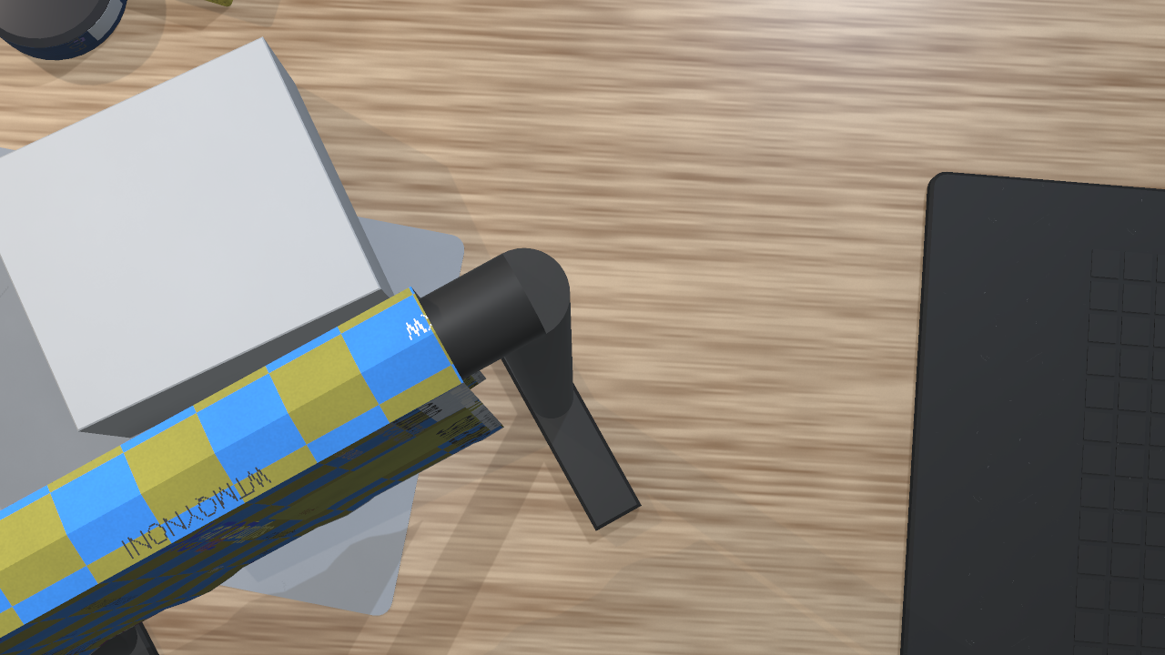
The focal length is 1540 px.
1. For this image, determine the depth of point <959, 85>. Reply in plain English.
That's 918 millimetres.
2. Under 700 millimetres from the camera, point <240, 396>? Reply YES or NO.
YES.
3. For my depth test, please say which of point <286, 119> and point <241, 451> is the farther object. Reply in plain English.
That's point <286, 119>.
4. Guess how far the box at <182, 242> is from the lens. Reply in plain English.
That's 809 millimetres.
